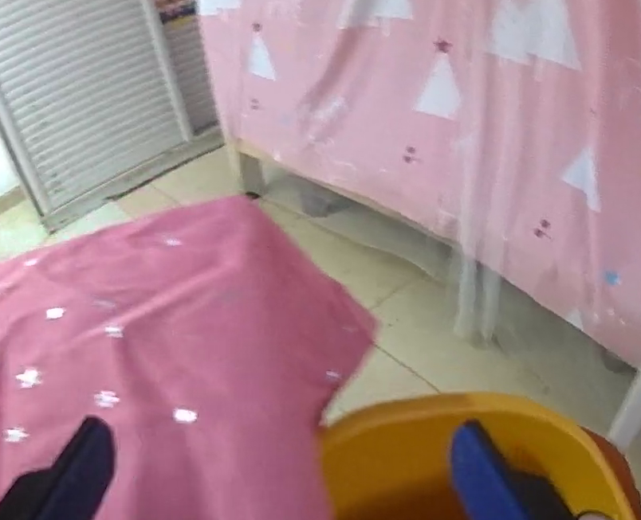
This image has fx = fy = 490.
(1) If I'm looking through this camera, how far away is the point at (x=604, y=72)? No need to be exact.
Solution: 2 ft from the camera.
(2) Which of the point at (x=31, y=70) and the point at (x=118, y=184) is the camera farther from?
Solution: The point at (x=118, y=184), by depth.
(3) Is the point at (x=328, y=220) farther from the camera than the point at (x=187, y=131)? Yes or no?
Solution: No
